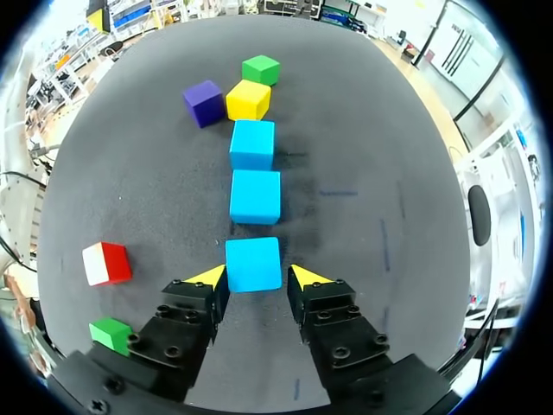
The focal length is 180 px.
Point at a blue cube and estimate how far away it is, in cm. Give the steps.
Location: (252, 258)
Endpoints: (226, 266), (280, 263)
Span in pixels = √((280 - 226)² + (266 - 263)²) = 54 px
Actual span ≈ 2.9 cm
Depth = focal length × actual span / span in pixels = 180 × 2.9 / 54 = 9.7 cm
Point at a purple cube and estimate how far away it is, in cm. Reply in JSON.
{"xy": [204, 101], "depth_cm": 13.4}
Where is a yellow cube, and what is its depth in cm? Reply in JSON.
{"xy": [248, 98], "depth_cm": 13.4}
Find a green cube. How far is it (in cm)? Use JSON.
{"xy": [262, 69], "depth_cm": 15.2}
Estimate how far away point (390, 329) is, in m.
0.107
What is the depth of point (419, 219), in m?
0.142
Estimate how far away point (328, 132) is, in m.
0.164
